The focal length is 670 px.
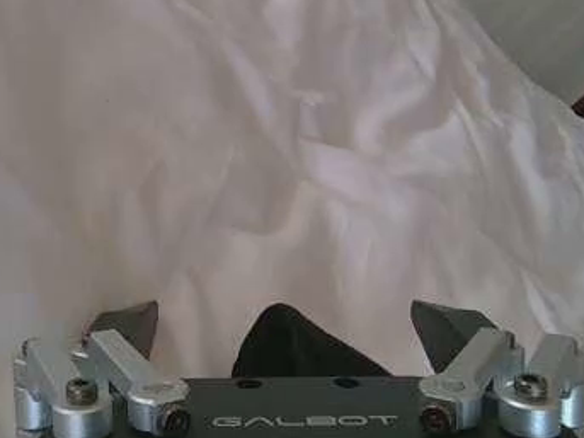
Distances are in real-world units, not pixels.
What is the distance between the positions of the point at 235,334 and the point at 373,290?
95 mm

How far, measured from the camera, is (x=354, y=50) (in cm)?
56.9

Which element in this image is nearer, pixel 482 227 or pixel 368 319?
pixel 368 319

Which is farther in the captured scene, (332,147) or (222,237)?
(332,147)

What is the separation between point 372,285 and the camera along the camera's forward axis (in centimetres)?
31.0

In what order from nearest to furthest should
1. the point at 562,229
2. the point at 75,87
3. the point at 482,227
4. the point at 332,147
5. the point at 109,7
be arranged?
the point at 75,87 < the point at 109,7 < the point at 332,147 < the point at 482,227 < the point at 562,229

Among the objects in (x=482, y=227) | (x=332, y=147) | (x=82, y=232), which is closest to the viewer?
(x=82, y=232)

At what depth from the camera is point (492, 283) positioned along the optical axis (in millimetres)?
380

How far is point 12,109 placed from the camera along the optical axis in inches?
8.19

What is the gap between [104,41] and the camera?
27.1 centimetres

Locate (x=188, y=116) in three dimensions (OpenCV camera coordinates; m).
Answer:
(-0.046, -0.045, 0.290)

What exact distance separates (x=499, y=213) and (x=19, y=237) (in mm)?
405

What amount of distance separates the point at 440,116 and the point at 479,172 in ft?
0.241

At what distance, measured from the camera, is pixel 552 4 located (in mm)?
3379

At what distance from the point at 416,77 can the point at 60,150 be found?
45.9 cm

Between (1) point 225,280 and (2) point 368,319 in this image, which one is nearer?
(1) point 225,280

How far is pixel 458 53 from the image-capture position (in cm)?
93.8

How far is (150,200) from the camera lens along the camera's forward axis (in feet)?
0.789

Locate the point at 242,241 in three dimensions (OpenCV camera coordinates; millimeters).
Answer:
(-20, 9, 269)

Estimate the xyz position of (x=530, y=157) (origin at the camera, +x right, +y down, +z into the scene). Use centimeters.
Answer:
(25.4, -6.6, 73.1)

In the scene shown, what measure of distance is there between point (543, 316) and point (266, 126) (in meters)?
0.193

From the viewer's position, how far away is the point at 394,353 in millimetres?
283

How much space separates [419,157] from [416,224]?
126 mm
